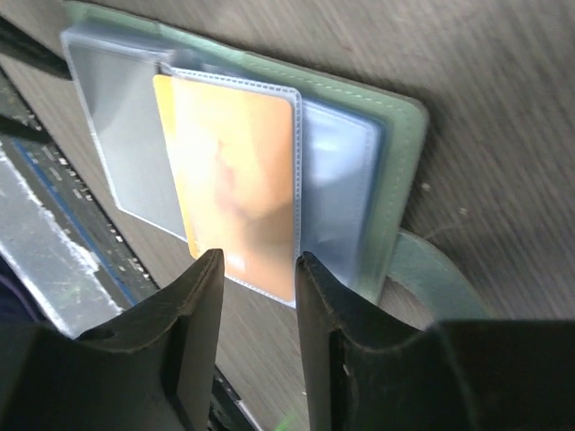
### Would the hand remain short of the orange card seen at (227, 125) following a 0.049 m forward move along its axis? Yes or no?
No

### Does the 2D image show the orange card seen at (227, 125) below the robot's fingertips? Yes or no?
No

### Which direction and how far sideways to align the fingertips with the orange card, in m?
left by 0.009

